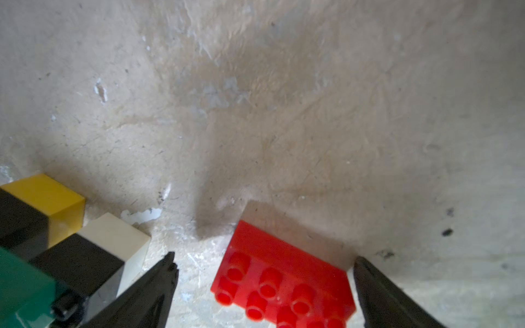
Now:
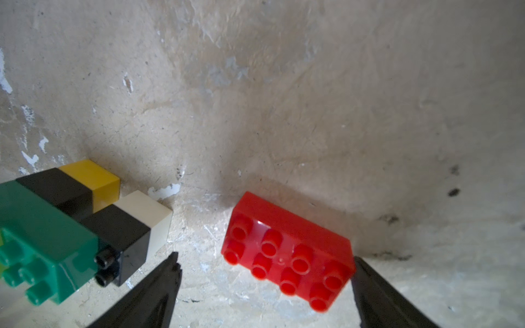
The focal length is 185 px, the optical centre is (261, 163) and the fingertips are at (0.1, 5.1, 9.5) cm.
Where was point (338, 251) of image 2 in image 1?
[338, 291]
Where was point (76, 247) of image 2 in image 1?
[25, 296]
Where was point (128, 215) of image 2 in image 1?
[96, 247]
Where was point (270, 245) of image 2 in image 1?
[269, 287]
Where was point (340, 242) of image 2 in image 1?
[340, 279]
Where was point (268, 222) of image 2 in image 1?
[266, 259]
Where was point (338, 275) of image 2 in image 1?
[339, 317]
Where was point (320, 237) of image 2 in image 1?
[321, 275]
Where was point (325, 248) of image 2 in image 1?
[326, 287]
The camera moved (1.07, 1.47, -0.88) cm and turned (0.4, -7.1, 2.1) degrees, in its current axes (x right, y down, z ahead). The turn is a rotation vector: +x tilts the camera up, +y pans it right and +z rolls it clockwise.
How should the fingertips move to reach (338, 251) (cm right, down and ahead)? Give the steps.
Match in image 1: (338, 291)
Lens distortion: small
Without the rotation = (338, 291) rotated by (-0.4, 7.1, -2.1) degrees = (372, 298)
Parallax in y = 298 - 251 = 47 px
Pixels from centre = 298 - 163 = 135 px
Depth = (focal length × move down - pixels from centre × move ahead) / parallax = (185 × 1.47 - 135 × (-0.88)) / 47 = (271.95 - (-118.8)) / 47 = 390.75 / 47 = 8.3 cm
Right of the camera ≈ 3.5 cm
Down from the camera ≈ 3.7 cm
Offset = (right, down, depth) - fingertips = (3.5, 3.7, 8.3) - (0.1, 5.1, 9.5) = (3.4, -1.4, -1.2) cm
Between the fingers? maybe
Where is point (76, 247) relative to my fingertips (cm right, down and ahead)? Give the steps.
Match in image 1: (25, 296)
Lens distortion: small
Without the rotation = (25, 296) rotated by (-0.4, 7.1, -2.1) degrees = (80, 288)
Parallax in y = 288 - 247 = 41 px
Pixels from centre = 288 - 163 = 125 px
Depth = (focal length × move down - pixels from centre × move ahead) / parallax = (185 × 1.47 - 125 × (-0.88)) / 41 = (271.95 - (-110)) / 41 = 381.95 / 41 = 9.3 cm
Right of the camera ≈ -9.4 cm
Down from the camera ≈ 4.0 cm
Offset = (right, down, depth) - fingertips = (-9.4, 4.0, 9.3) - (0.1, 5.1, 9.5) = (-9.5, -1.1, -0.2) cm
Between the fingers? no
